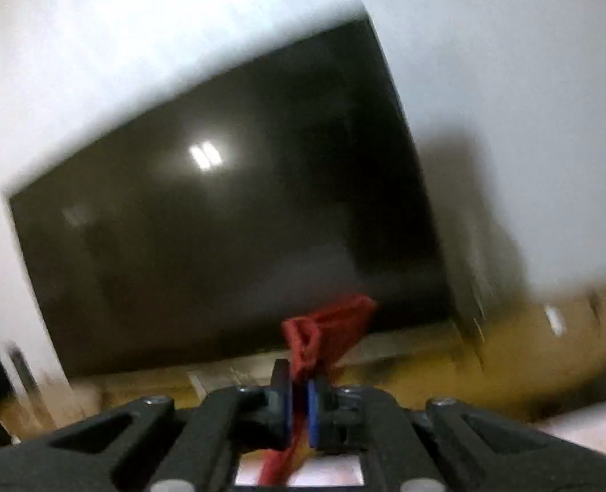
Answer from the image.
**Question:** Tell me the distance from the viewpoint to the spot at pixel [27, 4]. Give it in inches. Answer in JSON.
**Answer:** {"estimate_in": 53.3}

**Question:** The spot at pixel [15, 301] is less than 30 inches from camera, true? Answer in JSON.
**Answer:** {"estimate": false}

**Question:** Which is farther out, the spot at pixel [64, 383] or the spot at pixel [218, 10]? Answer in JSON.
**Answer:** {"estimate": "spot at pixel [64, 383]"}

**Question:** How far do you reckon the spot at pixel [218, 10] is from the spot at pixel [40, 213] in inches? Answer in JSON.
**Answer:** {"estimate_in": 31.5}

